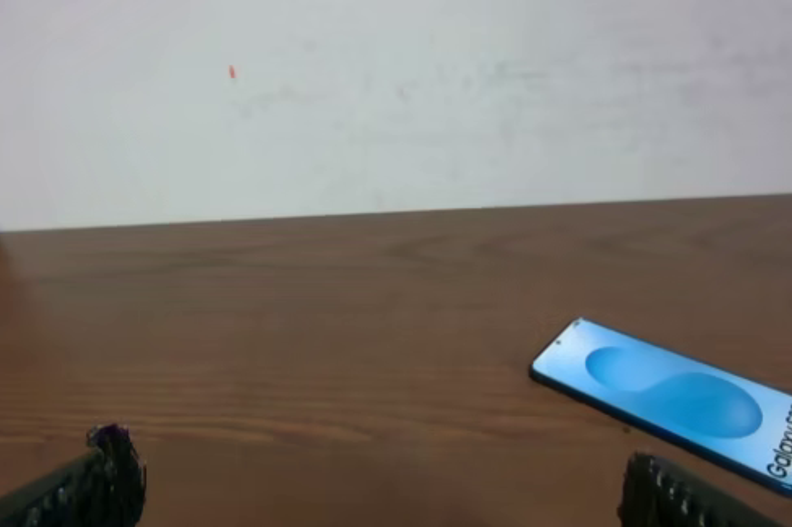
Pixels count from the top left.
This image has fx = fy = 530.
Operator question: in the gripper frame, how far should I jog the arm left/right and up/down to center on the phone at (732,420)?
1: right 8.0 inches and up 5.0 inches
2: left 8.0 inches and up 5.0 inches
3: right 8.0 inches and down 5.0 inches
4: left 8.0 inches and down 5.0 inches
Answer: 3
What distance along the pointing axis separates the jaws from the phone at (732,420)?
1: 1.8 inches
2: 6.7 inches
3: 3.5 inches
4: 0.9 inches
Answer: 2
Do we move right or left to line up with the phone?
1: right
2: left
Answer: 1
